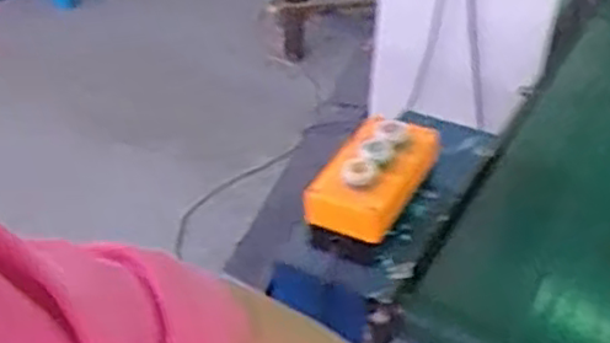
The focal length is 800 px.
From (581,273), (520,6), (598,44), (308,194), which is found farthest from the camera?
(520,6)

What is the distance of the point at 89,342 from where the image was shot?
10.88 inches

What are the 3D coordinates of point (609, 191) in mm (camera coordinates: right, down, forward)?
(347, 22, 913)

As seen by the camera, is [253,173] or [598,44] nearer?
[598,44]

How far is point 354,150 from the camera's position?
0.743 m

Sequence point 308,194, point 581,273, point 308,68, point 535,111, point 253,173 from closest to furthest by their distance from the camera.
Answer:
point 308,194
point 581,273
point 535,111
point 253,173
point 308,68

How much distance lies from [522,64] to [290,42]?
105.5 centimetres

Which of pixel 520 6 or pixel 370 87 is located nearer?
pixel 520 6

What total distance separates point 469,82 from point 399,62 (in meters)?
0.149

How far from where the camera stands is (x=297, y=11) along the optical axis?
2380 mm

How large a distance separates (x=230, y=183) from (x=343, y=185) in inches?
57.18

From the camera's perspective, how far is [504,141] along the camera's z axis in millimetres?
912

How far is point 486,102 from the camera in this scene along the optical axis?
1590 mm

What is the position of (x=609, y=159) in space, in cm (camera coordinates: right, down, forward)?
(35.9, -1.5, 94.5)

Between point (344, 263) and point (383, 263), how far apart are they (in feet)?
0.114

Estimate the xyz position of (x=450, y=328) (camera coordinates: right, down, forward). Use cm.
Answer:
(12.8, 13.9, 70.8)

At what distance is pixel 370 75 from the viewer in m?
1.604

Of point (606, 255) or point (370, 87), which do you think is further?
point (370, 87)

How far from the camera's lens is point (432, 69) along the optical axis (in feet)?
4.898

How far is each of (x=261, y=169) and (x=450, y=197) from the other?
1.304 m

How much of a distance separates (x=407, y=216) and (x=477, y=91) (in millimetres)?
858

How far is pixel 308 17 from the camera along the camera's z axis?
2.409 m

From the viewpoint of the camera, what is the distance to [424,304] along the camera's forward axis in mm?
726
